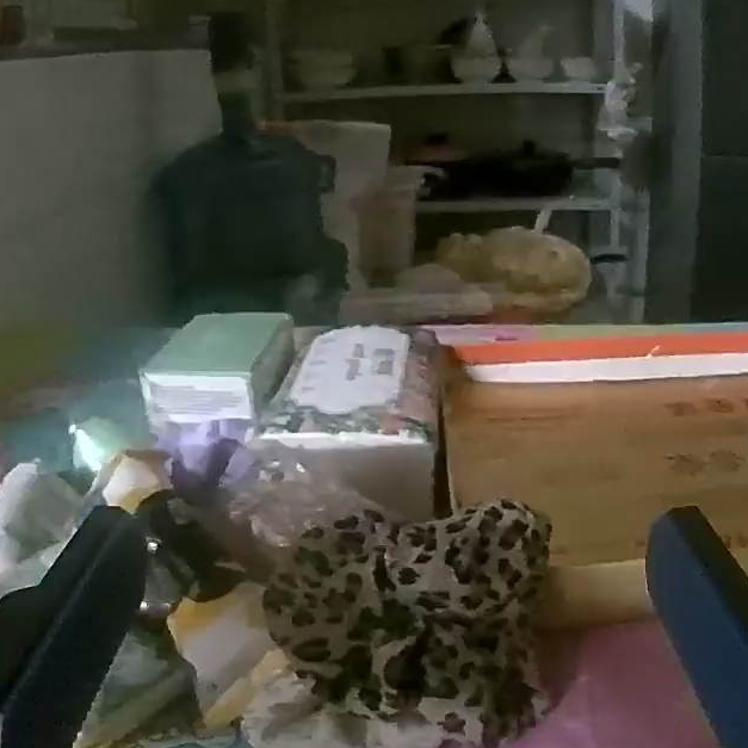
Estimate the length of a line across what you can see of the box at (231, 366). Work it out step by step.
Physical size ≈ 8.3 cm
Edge pixels: (139, 374), (289, 362)
Apparent size = √((289 − 139)² + (374 − 362)²) = 150 px
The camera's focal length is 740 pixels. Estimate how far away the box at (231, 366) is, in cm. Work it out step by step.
Distance from the camera = focal length × physical size ÷ apparent size = 740 × 8.3 ÷ 150 = 40.9 cm
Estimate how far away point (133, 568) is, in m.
0.103
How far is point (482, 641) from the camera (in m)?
0.241
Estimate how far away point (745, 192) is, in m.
1.897
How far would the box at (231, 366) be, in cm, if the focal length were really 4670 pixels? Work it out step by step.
Distance from the camera = focal length × physical size ÷ apparent size = 4670 × 8.3 ÷ 150 = 258.4 cm
